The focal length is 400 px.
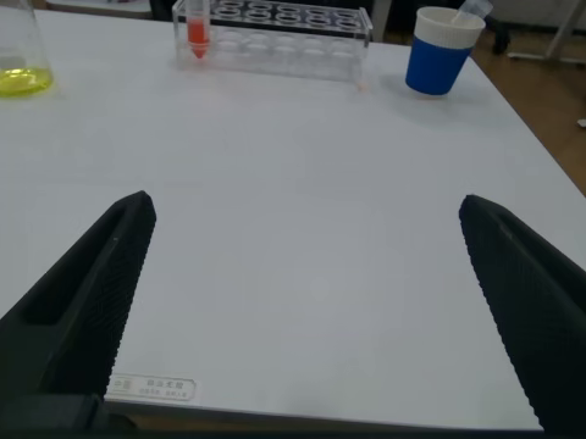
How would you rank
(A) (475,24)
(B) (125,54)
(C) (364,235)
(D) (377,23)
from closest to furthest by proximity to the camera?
(C) (364,235) < (A) (475,24) < (B) (125,54) < (D) (377,23)

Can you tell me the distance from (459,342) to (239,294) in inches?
5.79

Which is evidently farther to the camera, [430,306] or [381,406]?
[430,306]

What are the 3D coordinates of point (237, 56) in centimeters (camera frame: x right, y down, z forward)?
(-7.2, -21.1, 51.3)

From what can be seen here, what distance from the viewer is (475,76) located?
57.7 centimetres

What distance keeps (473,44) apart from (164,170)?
38.3cm

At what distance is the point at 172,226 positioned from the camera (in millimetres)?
305

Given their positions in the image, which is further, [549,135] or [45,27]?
[549,135]

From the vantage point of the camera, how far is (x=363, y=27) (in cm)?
49.4

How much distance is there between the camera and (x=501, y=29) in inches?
106.68

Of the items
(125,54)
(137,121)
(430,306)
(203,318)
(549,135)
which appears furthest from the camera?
(549,135)

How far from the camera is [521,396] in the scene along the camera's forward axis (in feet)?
0.776

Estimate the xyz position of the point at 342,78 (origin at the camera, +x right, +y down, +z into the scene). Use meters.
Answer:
(0.065, -0.185, 0.525)

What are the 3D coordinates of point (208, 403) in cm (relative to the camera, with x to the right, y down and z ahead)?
(-4.6, 10.0, 21.2)

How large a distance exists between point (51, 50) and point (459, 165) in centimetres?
52.2

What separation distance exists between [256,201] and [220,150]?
8.1cm

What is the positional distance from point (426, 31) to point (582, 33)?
3787mm

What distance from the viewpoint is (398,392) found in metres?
0.230

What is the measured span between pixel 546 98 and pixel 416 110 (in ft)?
7.630

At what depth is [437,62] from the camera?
478 millimetres

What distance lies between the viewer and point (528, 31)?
3249 mm

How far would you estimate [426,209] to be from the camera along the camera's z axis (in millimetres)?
353

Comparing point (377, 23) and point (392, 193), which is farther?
point (377, 23)
